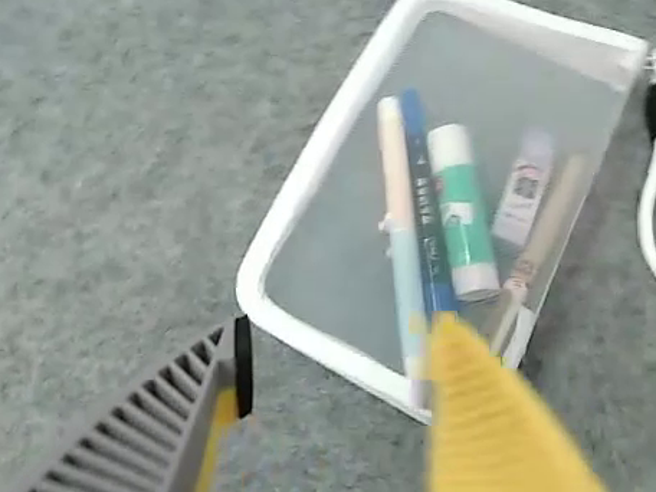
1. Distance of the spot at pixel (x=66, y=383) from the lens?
About 27.2 cm.
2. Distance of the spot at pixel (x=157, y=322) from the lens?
About 28.6 cm.
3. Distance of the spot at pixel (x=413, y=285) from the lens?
About 30.1 cm.
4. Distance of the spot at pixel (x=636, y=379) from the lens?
About 30.0 cm.
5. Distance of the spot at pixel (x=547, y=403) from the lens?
About 29.2 cm.
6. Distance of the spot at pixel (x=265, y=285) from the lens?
About 29.7 cm.
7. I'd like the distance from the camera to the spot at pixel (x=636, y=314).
About 31.1 cm.
